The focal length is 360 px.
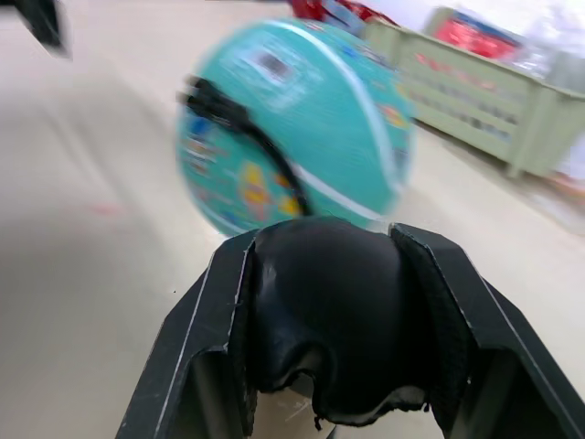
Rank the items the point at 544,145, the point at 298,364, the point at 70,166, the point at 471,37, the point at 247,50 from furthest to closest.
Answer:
1. the point at 471,37
2. the point at 544,145
3. the point at 70,166
4. the point at 247,50
5. the point at 298,364

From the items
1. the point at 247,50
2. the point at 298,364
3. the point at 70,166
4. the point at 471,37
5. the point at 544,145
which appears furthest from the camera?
the point at 471,37

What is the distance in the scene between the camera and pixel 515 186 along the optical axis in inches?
18.62

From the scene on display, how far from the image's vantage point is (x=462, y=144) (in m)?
0.52

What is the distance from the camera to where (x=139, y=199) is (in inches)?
11.82

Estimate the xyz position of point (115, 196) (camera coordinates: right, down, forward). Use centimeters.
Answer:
(-15.1, -1.7, 29.8)

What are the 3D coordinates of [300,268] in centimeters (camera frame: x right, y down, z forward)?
(0.1, 1.0, 6.8)

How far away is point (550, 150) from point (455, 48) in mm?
176

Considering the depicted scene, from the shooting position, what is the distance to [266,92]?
0.21m

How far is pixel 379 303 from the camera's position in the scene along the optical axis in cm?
6.6

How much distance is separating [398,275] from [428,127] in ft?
1.67

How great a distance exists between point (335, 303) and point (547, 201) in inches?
20.18

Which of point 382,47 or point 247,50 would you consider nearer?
point 247,50

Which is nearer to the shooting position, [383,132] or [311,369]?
[311,369]

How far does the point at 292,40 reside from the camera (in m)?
0.23

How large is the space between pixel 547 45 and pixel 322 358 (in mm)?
666

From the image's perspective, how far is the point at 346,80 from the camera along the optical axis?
21.4 centimetres

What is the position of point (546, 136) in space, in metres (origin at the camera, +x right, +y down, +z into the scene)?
(0.314, -0.099, 0.438)

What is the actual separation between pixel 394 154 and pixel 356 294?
193 millimetres

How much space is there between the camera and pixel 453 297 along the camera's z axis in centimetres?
6.1

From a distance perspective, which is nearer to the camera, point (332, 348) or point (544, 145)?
point (332, 348)

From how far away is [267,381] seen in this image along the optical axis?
6.2 cm

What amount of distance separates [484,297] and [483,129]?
489 millimetres
